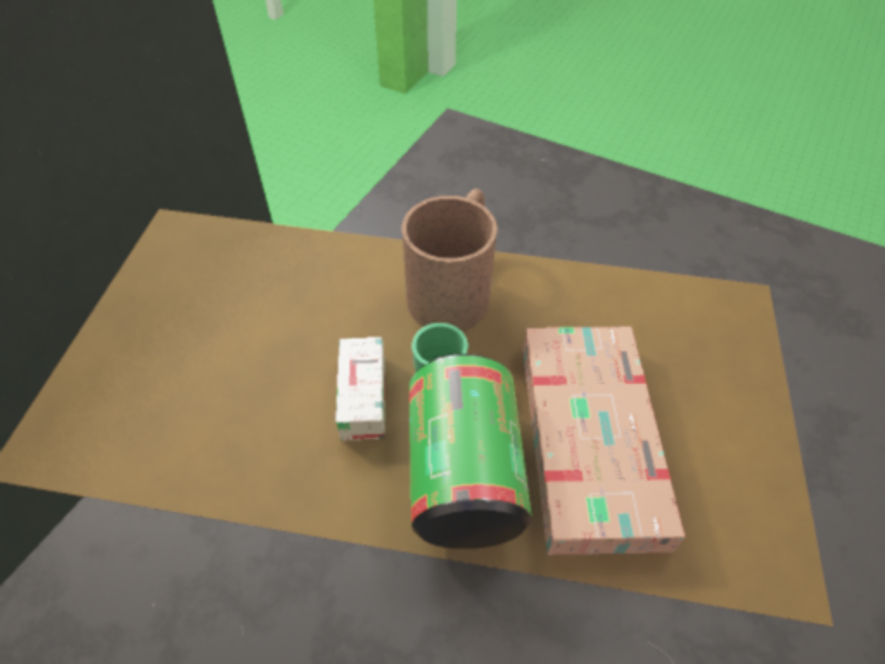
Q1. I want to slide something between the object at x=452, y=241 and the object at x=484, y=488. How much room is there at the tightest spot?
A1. 7 centimeters

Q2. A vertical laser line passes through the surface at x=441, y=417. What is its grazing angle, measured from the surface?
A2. 64 deg

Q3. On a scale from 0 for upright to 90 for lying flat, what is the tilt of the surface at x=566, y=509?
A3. 90 deg

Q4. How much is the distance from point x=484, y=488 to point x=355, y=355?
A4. 16 centimeters

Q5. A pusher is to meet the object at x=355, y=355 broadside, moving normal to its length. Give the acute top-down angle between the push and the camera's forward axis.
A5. 87 deg

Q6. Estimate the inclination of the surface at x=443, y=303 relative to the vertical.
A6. 0 deg

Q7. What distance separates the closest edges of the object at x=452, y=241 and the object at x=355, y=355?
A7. 4 centimeters

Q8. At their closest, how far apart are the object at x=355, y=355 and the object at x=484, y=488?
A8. 2 centimeters

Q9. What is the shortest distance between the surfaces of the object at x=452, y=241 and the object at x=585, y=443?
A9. 4 centimeters

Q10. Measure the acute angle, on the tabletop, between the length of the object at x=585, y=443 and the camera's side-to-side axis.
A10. 89 deg

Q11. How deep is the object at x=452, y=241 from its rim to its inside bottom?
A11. 8 centimeters

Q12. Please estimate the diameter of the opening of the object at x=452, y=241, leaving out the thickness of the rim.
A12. 7 centimeters

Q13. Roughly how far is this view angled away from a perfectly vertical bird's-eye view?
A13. 38 deg

